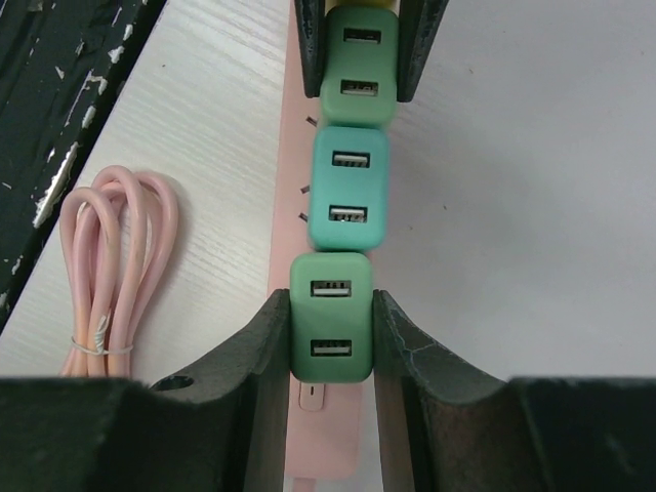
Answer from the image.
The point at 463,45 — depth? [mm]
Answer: 223 mm
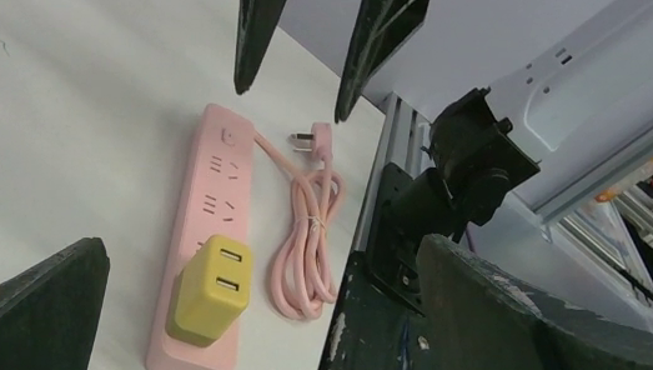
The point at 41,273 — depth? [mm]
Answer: 108 mm
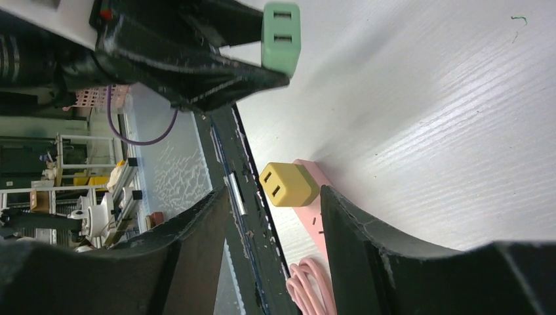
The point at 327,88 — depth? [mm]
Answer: 310 mm
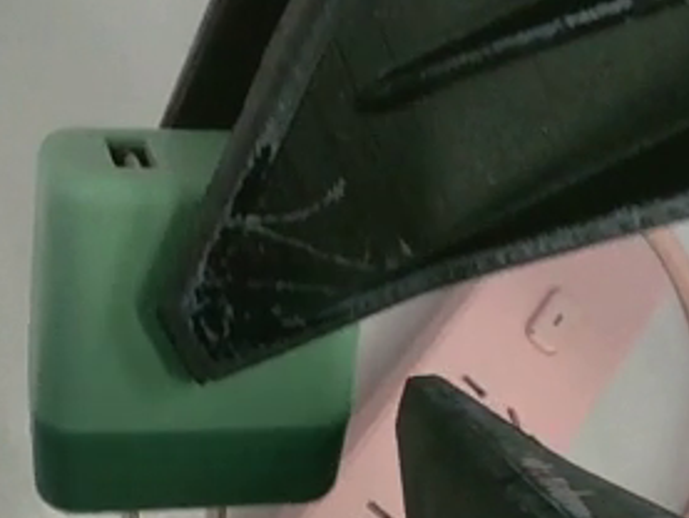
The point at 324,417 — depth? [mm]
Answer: 135 mm
